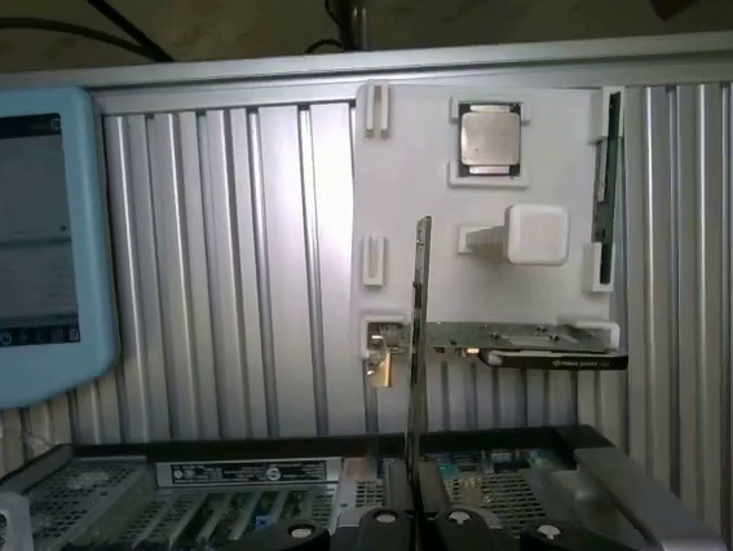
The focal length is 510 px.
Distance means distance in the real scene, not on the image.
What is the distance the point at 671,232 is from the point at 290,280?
0.294m

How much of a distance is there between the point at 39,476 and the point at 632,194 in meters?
0.482

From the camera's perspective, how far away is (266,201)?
1.280 feet

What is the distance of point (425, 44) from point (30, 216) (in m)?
1.056

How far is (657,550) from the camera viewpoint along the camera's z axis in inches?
9.12

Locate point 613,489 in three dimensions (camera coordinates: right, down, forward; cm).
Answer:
(13.9, 12.0, 27.9)

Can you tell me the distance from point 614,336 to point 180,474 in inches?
13.10

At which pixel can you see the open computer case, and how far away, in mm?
(220, 486), 380 mm

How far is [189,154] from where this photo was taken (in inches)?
15.36

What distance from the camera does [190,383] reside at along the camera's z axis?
0.397 m

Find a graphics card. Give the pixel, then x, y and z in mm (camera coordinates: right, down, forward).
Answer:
[519,344], at (95, 43, 314)

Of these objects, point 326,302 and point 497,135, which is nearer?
point 497,135

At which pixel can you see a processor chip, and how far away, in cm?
[489, 135], 36.4 cm

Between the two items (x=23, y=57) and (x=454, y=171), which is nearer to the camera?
(x=454, y=171)

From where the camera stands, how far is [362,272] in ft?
1.279

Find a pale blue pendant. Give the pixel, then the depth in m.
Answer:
[18,242], 0.365 m

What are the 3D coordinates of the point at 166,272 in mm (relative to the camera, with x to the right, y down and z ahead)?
(-156, -2, 397)

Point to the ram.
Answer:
(419, 358)

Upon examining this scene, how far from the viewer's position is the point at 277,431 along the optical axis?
1.300ft

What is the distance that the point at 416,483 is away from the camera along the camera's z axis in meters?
0.133

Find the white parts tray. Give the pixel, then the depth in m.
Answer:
(400, 164), 0.381 m

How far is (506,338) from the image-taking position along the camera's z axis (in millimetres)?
330
